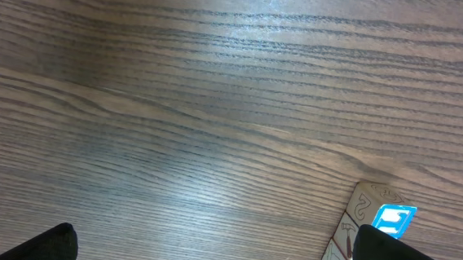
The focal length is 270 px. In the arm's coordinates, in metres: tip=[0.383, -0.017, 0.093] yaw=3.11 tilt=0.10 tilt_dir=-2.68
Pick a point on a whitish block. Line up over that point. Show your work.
Whitish block: pixel (341, 235)
Where the gripper would land: (198, 136)
Gap right in the picture ~ 0.123 m
Gap up in the picture ~ -0.091 m
Picture right, in the arm's axes = (cos(yaw), sin(yaw)) = (cos(3.11), sin(3.11)) = (-1.000, 0.032)
Picture up, in the arm's axes = (-sin(yaw), cos(yaw)) = (-0.032, -1.000)
Move = gap right * picture right + gap up * picture up = 0.123 * (-1.000, 0.032) + (-0.091) * (-0.032, -1.000) = (-0.120, 0.095) m
Goal = tip + move = (0.383, -0.017) + (-0.120, 0.095) = (0.263, 0.078) m
Distance to move = sqrt((-0.120)**2 + 0.095**2) = 0.153 m
Lined up before the move (within 0.02 m)? 0.153 >= 0.02, so no
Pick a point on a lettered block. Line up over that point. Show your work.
Lettered block: pixel (379, 207)
Where the gripper would land: (198, 136)
Gap right in the picture ~ 0.131 m
Gap up in the picture ~ -0.047 m
Picture right, in the arm's axes = (cos(yaw), sin(yaw)) = (cos(3.11), sin(3.11)) = (-1.000, 0.032)
Picture up, in the arm's axes = (-sin(yaw), cos(yaw)) = (-0.032, -1.000)
Move = gap right * picture right + gap up * picture up = 0.131 * (-1.000, 0.032) + (-0.047) * (-0.032, -1.000) = (-0.129, 0.051) m
Goal = tip + move = (0.383, -0.017) + (-0.129, 0.051) = (0.254, 0.034) m
Distance to move = sqrt((-0.129)**2 + 0.051**2) = 0.139 m
Lined up before the move (within 0.02 m)? 0.139 >= 0.02, so no
